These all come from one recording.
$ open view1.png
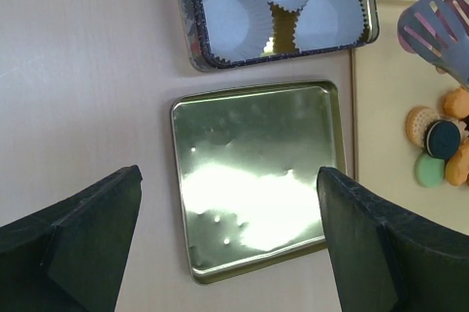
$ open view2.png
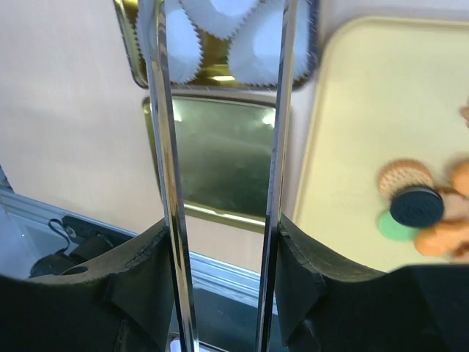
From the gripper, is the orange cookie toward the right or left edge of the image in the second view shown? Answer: Right
